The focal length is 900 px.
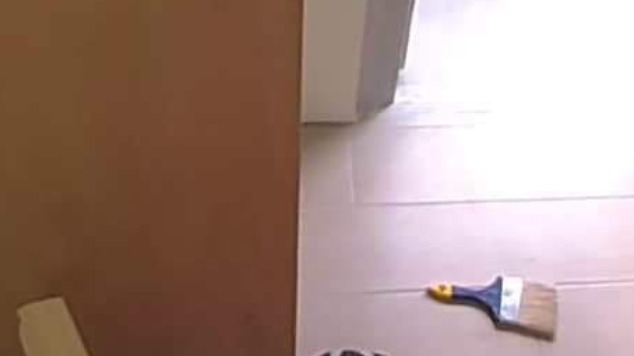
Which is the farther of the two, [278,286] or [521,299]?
[521,299]

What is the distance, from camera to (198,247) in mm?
507

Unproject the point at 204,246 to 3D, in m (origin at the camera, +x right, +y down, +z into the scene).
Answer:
(-0.062, 0.038, 0.505)

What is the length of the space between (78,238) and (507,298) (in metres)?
1.27

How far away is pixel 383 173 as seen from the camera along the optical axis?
179.3cm

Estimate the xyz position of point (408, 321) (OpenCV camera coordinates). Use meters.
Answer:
(0.170, 0.267, 1.668)

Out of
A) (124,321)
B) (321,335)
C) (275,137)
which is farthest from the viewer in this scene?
(321,335)

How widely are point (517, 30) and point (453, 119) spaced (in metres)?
0.40

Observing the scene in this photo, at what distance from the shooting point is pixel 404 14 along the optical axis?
5.697 feet

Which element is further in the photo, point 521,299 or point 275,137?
point 521,299

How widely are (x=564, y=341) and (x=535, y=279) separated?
135mm

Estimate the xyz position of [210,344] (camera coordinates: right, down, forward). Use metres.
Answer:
(-0.071, 0.110, 0.603)

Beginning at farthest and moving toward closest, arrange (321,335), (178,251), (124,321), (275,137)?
1. (321,335)
2. (124,321)
3. (178,251)
4. (275,137)

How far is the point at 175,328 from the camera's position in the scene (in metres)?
0.58

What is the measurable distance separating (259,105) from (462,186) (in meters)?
1.41

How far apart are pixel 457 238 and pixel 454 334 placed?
186 mm

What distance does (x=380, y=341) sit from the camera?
165.8 centimetres

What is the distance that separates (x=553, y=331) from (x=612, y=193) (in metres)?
0.29

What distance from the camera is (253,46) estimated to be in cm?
36.4

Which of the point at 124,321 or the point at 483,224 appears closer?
the point at 124,321

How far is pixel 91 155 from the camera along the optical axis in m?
0.42

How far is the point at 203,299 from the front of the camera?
0.56 meters

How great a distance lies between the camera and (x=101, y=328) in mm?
578
